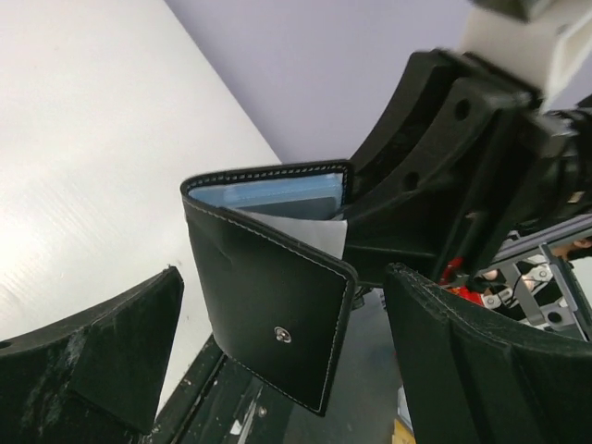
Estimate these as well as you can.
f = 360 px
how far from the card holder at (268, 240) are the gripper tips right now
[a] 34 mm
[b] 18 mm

[a]

